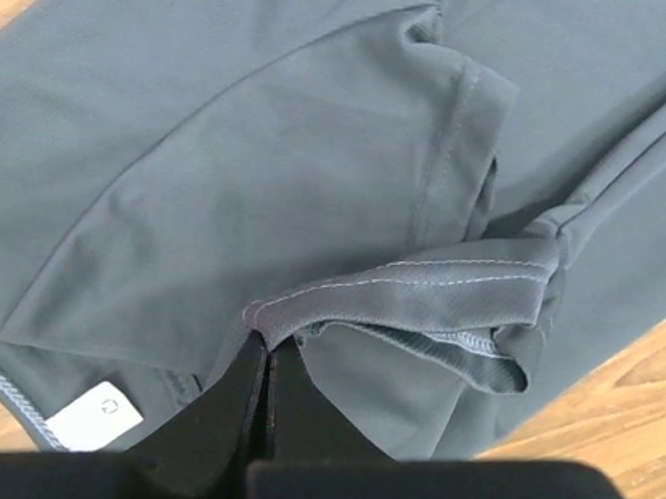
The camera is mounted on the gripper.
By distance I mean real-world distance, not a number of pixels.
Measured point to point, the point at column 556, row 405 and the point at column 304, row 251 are 5.3 inches apart.
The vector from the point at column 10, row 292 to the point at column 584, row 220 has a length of 8.5 inches.
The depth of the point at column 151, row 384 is 9.1 inches.
